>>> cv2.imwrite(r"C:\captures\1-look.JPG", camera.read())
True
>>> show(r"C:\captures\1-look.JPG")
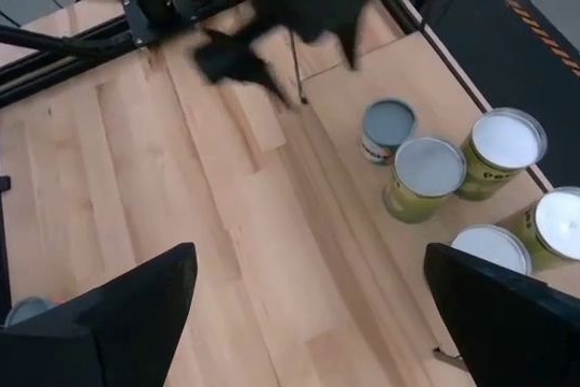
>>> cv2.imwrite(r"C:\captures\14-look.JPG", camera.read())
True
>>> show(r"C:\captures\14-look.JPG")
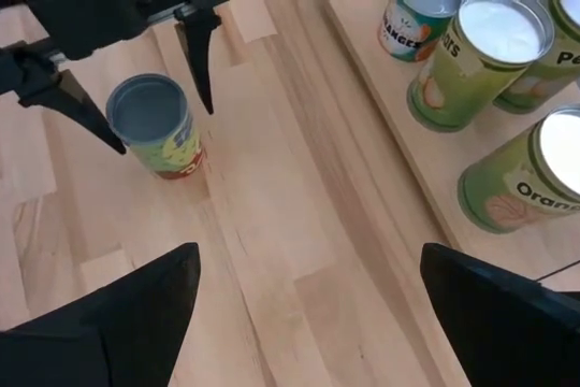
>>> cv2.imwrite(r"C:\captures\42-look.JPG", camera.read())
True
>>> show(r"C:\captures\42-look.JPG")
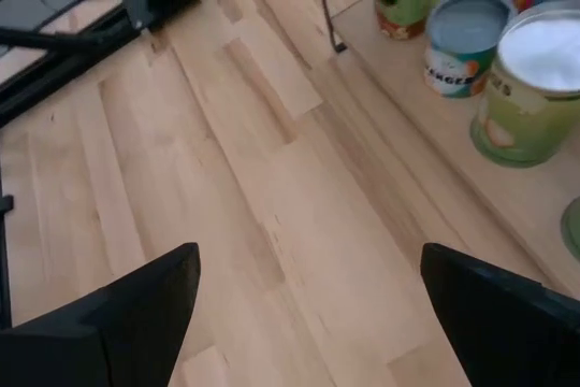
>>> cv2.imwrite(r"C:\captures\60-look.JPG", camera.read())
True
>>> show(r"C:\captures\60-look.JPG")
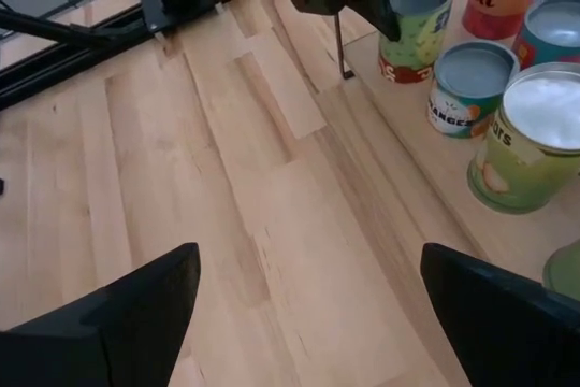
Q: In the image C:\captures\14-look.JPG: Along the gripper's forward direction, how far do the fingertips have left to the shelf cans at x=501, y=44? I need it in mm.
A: About 166 mm along the axis.
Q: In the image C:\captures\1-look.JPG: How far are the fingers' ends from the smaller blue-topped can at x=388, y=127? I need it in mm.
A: Looks like 343 mm.
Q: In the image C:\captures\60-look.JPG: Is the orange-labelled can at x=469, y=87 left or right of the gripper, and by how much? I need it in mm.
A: My estimate is 144 mm to the right.
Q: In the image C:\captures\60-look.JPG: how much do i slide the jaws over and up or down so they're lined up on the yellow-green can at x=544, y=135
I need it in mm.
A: 147 mm to the right and 16 mm up in the tool frame.
